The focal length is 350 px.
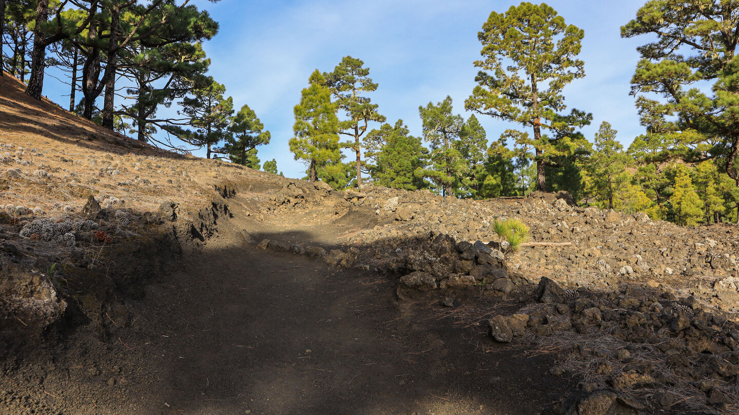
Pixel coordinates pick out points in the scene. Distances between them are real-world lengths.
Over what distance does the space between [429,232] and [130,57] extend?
2026 cm

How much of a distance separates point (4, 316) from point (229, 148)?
28608 millimetres

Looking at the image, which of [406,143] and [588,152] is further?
[406,143]

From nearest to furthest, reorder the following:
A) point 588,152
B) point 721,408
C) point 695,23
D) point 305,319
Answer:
point 721,408
point 305,319
point 695,23
point 588,152

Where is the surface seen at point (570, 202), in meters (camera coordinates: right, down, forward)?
(10.19, -0.25, 17.88)

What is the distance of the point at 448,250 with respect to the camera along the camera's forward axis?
680cm

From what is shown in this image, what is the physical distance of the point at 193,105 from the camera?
22328 millimetres

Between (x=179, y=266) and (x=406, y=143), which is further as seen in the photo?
(x=406, y=143)

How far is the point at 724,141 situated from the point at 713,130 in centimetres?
96

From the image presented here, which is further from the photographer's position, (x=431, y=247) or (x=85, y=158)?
(x=85, y=158)

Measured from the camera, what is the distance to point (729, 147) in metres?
14.7

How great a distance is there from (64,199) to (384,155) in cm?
3078

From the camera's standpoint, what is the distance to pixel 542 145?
21.5 metres

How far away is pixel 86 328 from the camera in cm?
390

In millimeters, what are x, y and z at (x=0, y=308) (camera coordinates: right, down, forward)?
(-3415, 937, 3268)

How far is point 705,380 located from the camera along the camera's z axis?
123 inches

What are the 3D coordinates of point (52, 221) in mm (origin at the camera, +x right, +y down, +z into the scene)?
(-4657, 207, 5184)

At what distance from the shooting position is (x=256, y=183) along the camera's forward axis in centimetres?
1736

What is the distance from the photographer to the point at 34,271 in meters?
3.70

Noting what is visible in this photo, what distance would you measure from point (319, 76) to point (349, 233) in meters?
20.9

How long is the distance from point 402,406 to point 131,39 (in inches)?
819

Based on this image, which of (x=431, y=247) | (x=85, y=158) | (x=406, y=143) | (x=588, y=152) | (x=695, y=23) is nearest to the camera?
(x=431, y=247)

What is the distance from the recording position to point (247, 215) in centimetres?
1250
